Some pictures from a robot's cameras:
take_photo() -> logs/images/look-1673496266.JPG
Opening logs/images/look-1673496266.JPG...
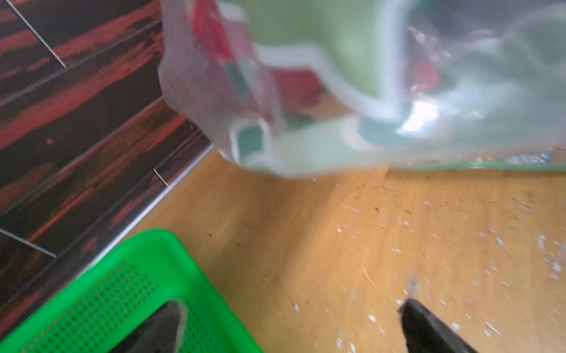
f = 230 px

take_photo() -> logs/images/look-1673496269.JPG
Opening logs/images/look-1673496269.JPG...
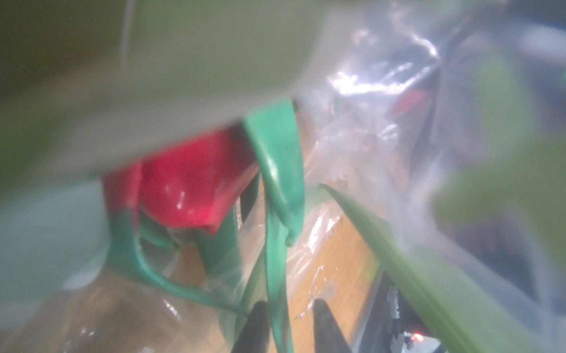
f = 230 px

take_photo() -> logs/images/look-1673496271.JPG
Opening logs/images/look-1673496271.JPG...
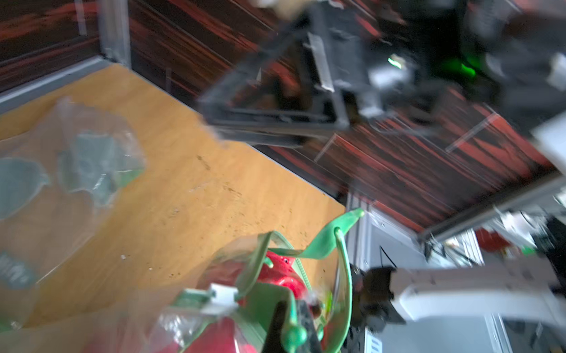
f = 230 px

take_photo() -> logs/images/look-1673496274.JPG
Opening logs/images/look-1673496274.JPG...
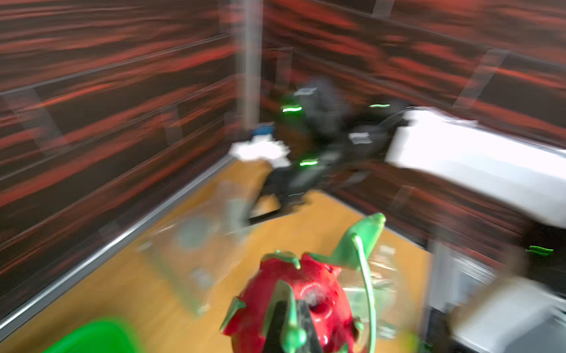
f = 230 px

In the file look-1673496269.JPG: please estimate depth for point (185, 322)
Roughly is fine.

Approx. 5 inches

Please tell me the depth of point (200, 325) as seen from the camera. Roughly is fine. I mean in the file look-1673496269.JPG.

Approx. 5 inches

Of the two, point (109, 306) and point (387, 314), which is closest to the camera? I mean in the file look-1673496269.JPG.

Point (109, 306)

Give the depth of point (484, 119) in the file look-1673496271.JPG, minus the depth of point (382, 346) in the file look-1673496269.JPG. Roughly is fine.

9 inches

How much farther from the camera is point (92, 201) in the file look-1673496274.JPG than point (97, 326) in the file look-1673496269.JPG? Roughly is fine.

16 inches

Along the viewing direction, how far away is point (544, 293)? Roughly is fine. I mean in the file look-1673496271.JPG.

Approx. 10 inches

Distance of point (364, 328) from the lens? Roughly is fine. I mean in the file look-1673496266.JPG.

Approx. 10 inches

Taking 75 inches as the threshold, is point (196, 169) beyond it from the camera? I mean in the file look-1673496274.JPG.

No

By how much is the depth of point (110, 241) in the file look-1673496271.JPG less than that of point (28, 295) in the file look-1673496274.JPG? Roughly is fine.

4 inches

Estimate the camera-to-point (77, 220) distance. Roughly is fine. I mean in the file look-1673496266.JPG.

Approx. 17 inches

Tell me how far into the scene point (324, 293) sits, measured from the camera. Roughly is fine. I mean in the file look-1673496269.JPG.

Approx. 9 inches

